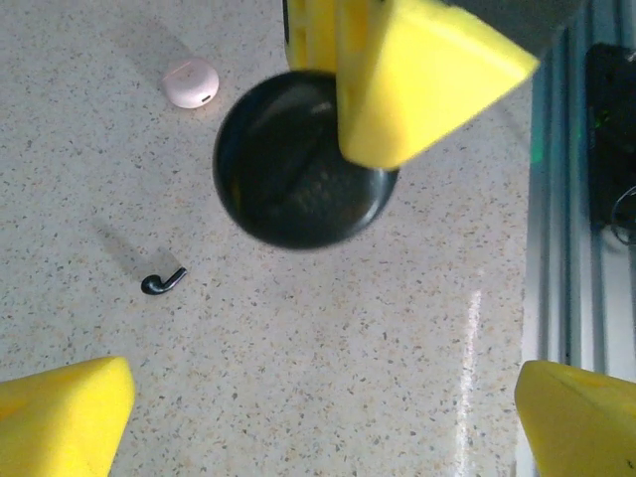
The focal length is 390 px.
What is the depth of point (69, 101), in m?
0.341
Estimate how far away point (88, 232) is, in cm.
29.7
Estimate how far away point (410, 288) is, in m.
0.288
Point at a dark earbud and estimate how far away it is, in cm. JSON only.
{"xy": [153, 285], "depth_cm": 27.3}
